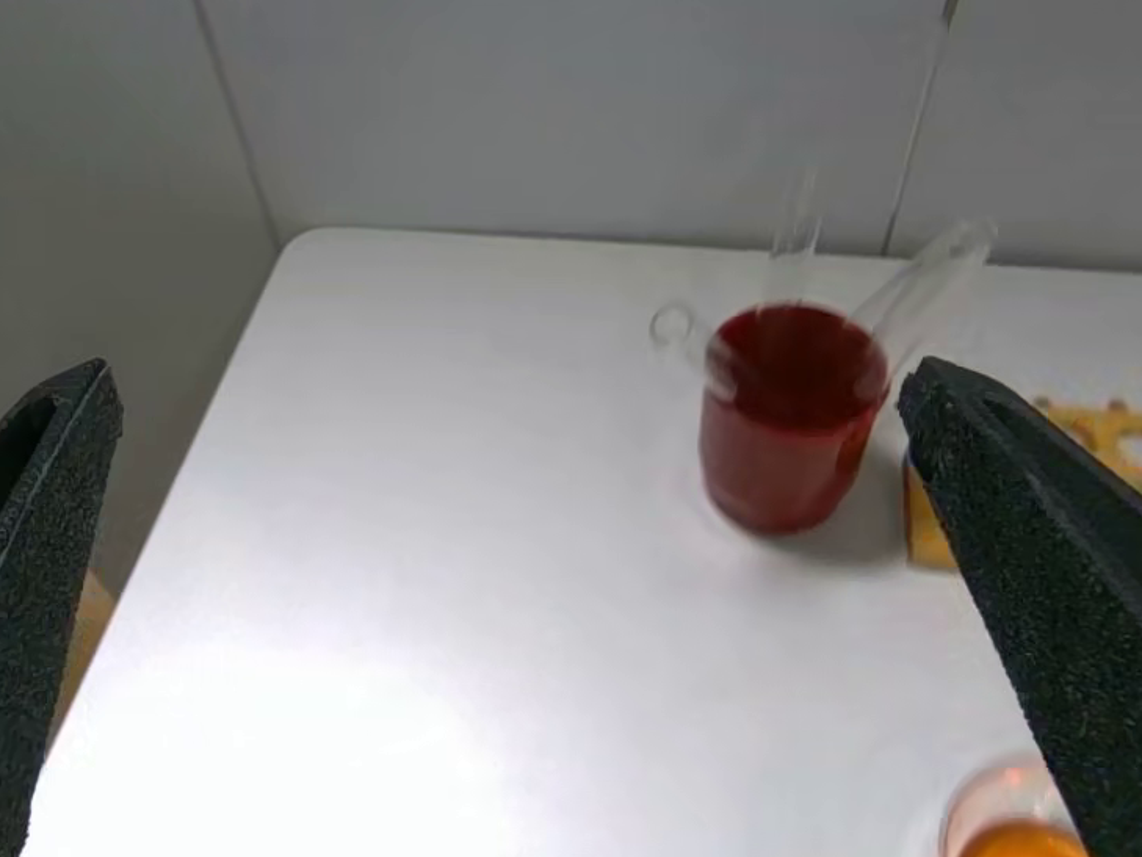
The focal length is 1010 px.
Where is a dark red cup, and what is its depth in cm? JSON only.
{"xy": [798, 364], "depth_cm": 49.5}
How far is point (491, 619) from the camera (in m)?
0.505
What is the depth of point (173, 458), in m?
1.024
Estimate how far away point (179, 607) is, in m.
0.539
